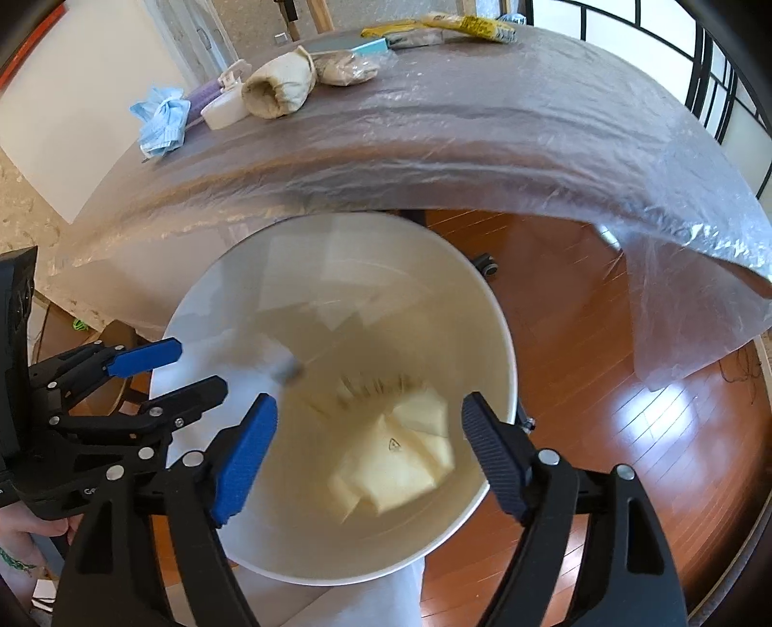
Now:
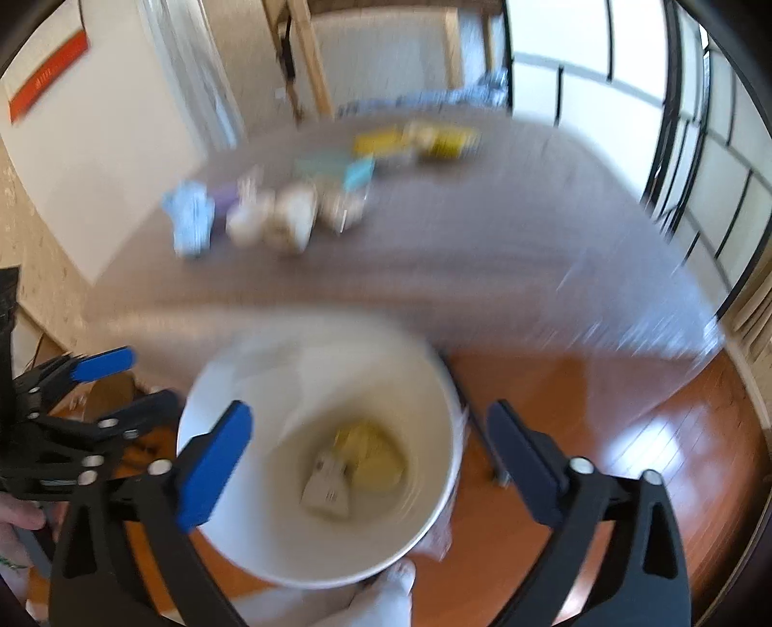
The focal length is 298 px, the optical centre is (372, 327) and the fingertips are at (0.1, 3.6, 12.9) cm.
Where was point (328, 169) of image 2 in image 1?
[329, 49]
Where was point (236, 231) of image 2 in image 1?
[215, 113]
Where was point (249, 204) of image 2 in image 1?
[231, 88]
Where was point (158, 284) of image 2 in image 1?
[124, 195]
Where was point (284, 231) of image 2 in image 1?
[270, 88]
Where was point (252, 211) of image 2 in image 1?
[234, 91]
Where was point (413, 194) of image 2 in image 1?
[436, 61]
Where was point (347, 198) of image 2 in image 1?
[354, 59]
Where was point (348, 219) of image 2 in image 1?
[354, 74]
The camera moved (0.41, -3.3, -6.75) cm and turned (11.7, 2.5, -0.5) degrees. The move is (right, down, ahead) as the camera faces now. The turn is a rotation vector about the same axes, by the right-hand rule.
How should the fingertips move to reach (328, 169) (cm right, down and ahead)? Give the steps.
Match in image 1: (329, 49)
Lens distortion: too large to triangulate
Estimated depth: about 27.4 cm
Right of the camera: about -4.5 cm
Down from the camera: about -16.3 cm
Offset = (right, down, depth) - fingertips = (-4.5, -16.3, 27.4) - (0.1, 3.6, 12.9) = (-4.6, -19.9, 14.5) cm
Would the fingertips close on that exact spot? no
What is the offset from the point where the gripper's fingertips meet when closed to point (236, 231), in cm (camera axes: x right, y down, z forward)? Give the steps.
Match in image 1: (215, 113)
Lens distortion: too large to triangulate
Estimated depth: about 23.7 cm
Right of the camera: about -12.1 cm
Down from the camera: about -8.6 cm
Offset = (right, down, depth) - fingertips = (-12.1, -8.6, 23.7) - (0.1, 3.6, 12.9) = (-12.2, -12.2, 10.8) cm
Would the fingertips close on that exact spot? no
